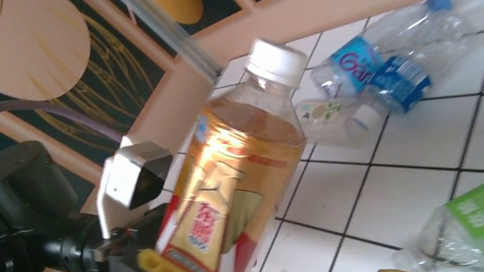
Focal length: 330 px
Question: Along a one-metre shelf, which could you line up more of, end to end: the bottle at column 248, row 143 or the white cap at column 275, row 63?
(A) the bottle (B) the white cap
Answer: (B) the white cap

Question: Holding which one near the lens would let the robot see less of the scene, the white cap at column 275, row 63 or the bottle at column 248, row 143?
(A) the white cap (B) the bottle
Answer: (B) the bottle

